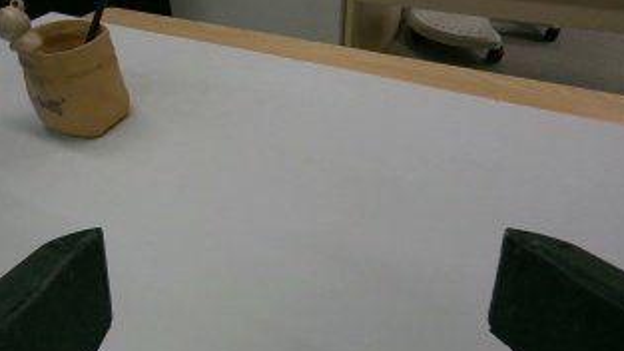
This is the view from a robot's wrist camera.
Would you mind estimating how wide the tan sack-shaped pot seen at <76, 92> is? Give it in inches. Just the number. 3.1
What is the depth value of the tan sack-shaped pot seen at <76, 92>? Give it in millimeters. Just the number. 346
